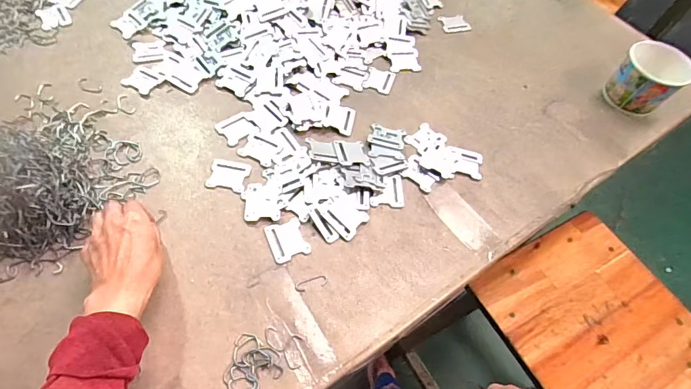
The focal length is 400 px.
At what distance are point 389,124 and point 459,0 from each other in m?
0.350

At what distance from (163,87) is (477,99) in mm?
478

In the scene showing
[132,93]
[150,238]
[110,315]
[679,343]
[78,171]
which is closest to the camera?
[110,315]

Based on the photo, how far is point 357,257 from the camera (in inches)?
18.98

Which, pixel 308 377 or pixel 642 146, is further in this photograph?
pixel 642 146

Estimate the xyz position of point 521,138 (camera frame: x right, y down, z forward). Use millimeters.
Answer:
(254, -81, 595)

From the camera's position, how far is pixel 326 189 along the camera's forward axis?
1.674 feet

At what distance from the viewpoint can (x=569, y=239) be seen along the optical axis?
714 millimetres

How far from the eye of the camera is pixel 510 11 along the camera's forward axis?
0.773 metres

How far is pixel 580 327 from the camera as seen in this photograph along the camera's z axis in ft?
2.085

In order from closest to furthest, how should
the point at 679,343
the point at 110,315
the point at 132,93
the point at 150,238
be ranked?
the point at 110,315
the point at 150,238
the point at 132,93
the point at 679,343

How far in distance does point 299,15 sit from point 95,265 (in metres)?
0.473

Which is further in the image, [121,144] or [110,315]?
[121,144]

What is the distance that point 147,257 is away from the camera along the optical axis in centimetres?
38.2

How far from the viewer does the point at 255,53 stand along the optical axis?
610 millimetres

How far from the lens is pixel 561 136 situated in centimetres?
61.3

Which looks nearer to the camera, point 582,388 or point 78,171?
point 78,171

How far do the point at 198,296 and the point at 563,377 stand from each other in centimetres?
52.5

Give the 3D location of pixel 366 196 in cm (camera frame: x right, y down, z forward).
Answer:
(2.6, 0.3, 52.0)

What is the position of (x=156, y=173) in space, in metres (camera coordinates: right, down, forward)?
(-0.246, -0.028, 0.510)

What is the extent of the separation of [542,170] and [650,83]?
201 mm

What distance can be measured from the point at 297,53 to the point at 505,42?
0.376 m

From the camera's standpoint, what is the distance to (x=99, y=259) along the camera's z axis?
1.228ft
